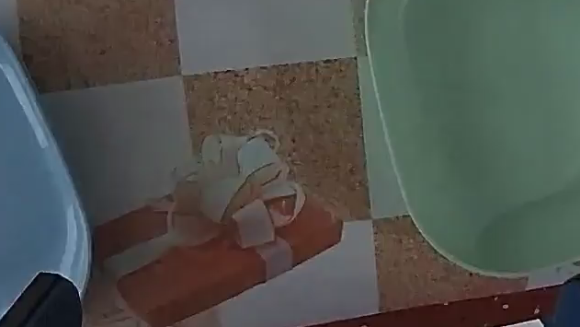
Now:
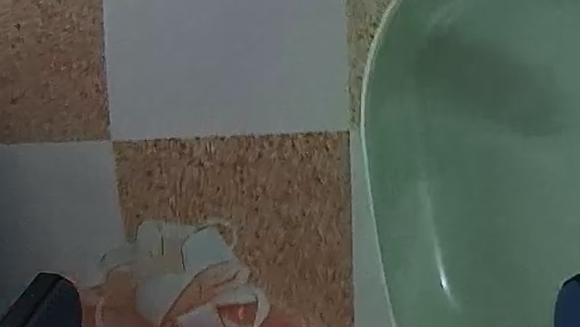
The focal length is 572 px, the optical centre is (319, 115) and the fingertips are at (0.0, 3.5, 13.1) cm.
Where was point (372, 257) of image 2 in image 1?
[383, 153]
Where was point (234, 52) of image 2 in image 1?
[271, 6]
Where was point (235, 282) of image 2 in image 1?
[278, 179]
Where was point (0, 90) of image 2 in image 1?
[91, 46]
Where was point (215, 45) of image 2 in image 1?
[256, 2]
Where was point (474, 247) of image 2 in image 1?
[458, 144]
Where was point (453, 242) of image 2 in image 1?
[441, 141]
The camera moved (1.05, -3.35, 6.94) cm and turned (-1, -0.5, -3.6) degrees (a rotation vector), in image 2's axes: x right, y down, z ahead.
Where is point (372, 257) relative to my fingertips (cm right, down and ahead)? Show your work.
Match in image 1: (383, 153)
Lens distortion: small
Corrected for the turn = (383, 153) rotated by (1, 0.5, 3.6) degrees = (386, 147)
Disparity in y = 147 - 257 = -110 px
Pixels from centre = 147 - 115 = 32 px
Depth = (focal length · move down - pixels from centre · move ahead) / disparity = (572 · (-3.35) - 32 · 6.94) / (-110) = (-1916.2 - 222.08) / (-110) = -2138.28 / (-110) = 19.4 cm
Right of the camera ≈ 1.9 cm
Down from the camera ≈ 5.0 cm
Offset = (right, down, depth) - fingertips = (1.9, 5.0, 19.4) - (0.0, 3.5, 13.1) = (1.9, 1.5, 6.3) cm
Would closing now pinch that exact spot? no
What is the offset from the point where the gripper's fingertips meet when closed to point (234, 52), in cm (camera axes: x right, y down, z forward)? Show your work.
Match in image 1: (271, 6)
Lens distortion: small
Corrected for the turn = (271, 6) rotated by (1, 0.5, 3.6) degrees = (283, -7)
Disparity in y = -7 - 52 = -59 px
Pixels from centre = -7 - 115 = -122 px
Depth = (focal length · move down - pixels from centre · move ahead) / disparity = (572 · (-3.35) - (-122) · 6.94) / (-59) = (-1916.2 - (-846.68)) / (-59) = -1069.52 / (-59) = 18.1 cm
Right of the camera = (x - centre x) · depth / focal length = (234 - 319) · 18.1 / 572 = -2.7 cm
Down from the camera = (y - centre y) · depth / focal length = (52 - 115) · 18.1 / 572 = -2.0 cm
Offset = (right, down, depth) - fingertips = (-2.7, -2.0, 18.1) - (0.0, 3.5, 13.1) = (-2.7, -5.5, 5.0) cm
Would closing now pinch that exact spot? no
